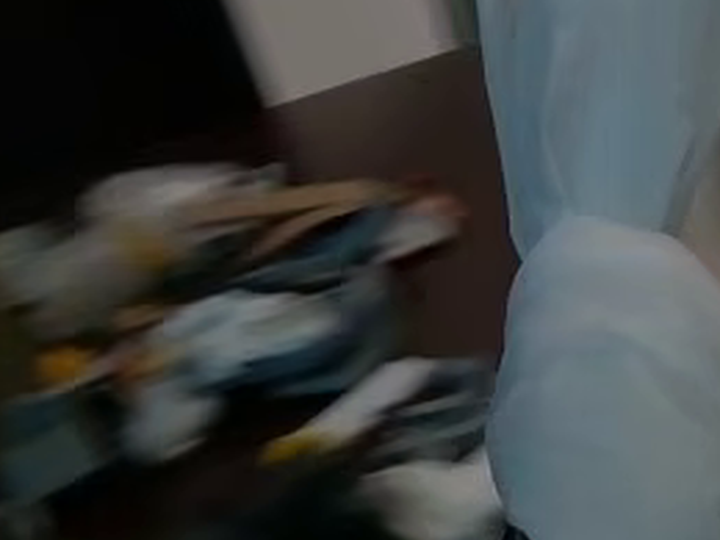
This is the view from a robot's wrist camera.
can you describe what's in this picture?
it's a dark, blurry shot of a jumbled pile of white, blue, orange and yellow things, with a big pale blue shape filling the right side.

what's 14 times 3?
it's 42

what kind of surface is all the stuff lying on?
it looks like a dark brownish surface, though the photo is too dim and blurry to say just what it is.

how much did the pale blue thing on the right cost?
can't tell that from a photo

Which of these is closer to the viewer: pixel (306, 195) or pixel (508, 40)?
pixel (508, 40)

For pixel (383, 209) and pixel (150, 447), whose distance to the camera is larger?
pixel (383, 209)

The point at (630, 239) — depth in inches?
3.7

